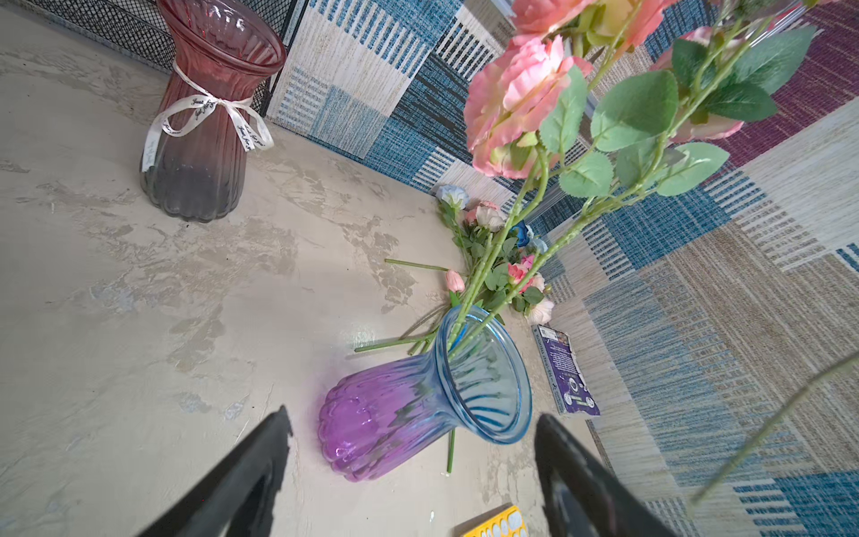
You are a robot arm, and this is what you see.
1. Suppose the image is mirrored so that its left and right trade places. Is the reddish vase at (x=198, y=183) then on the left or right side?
right
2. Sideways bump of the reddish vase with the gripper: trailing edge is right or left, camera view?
right
